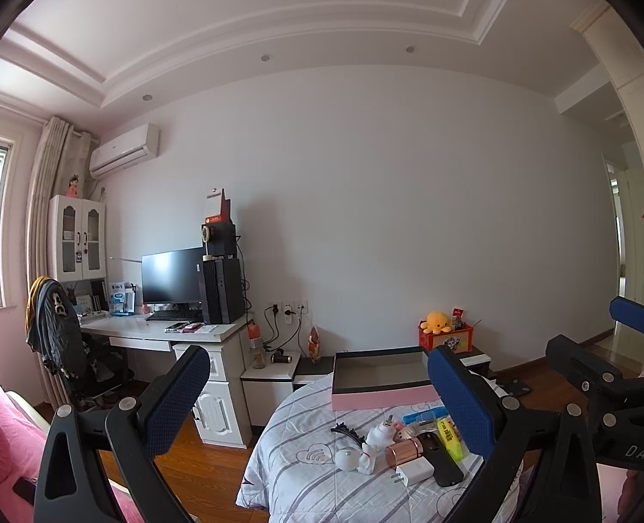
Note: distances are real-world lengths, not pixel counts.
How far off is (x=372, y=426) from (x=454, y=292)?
1439mm

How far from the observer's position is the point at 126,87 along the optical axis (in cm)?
135.7

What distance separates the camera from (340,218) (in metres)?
1.687

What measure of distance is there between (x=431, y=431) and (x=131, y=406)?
526 mm

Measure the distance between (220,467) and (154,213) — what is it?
72.82 inches

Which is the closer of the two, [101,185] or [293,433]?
[293,433]

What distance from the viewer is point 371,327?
5.467 feet

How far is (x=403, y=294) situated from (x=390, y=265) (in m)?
0.211

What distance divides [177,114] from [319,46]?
1306 mm

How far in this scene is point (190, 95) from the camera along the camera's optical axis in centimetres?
177.0

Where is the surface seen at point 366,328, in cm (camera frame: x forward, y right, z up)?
(166.8, 29.3, -44.0)

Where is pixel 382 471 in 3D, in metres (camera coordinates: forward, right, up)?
(0.317, 0.101, -0.340)

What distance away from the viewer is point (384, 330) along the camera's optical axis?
1.662 meters

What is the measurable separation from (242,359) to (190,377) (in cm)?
145.8

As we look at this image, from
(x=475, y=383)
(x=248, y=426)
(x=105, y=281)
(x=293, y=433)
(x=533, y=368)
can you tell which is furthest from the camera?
(x=105, y=281)

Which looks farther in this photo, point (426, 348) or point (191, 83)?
point (191, 83)

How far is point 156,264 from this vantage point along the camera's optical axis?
1591 millimetres

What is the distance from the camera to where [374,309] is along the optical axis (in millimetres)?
1667

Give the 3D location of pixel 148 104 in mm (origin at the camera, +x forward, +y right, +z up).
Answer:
(1682, -1557, 1445)

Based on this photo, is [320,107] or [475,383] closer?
[475,383]

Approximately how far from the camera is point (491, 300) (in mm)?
1626

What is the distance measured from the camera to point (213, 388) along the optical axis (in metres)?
1.171

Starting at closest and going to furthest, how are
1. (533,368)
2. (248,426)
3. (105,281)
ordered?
(248,426) → (533,368) → (105,281)
